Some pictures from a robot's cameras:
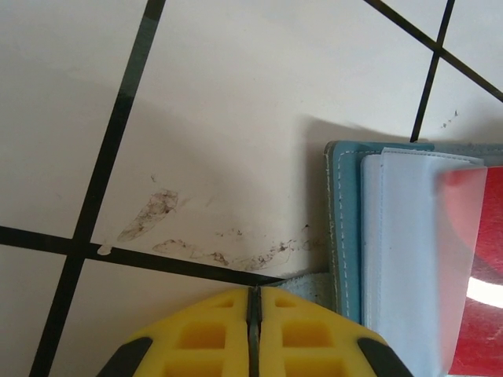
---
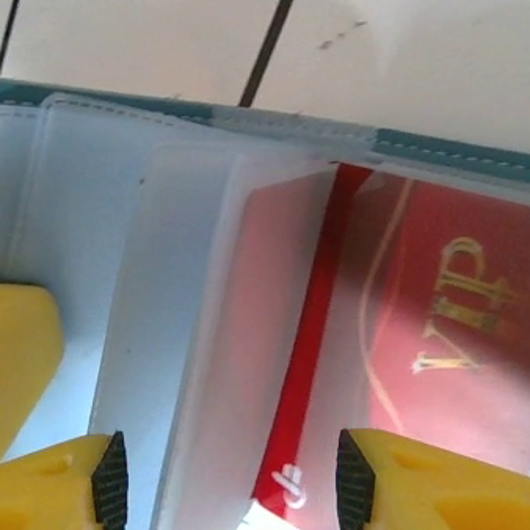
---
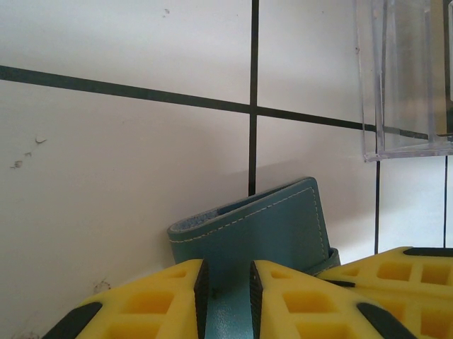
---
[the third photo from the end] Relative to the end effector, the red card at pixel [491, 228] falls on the right.
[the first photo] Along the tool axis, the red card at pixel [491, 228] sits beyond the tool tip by 0.033m.
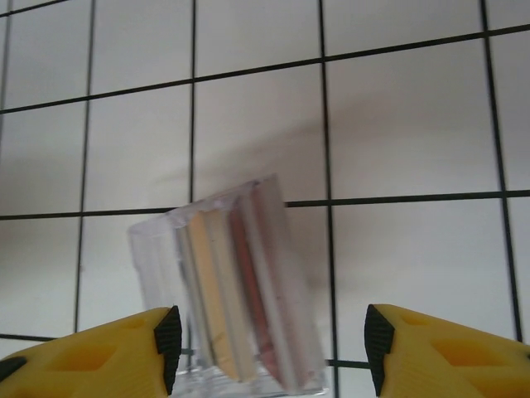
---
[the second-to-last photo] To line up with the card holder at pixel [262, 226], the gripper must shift right.
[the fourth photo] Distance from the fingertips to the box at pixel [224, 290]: 0.072m.
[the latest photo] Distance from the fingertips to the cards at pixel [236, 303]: 0.069m.
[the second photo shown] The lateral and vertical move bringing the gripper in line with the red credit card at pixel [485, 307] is 0.051m to the right and 0.005m up.
